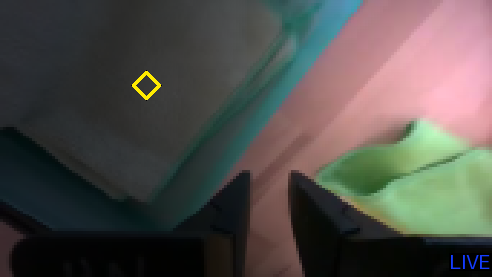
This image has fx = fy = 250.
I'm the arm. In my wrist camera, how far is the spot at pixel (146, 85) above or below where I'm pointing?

1.2 inches up.

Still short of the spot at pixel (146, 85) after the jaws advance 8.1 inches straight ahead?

Nope.

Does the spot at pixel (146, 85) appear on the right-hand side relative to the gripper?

Nope.

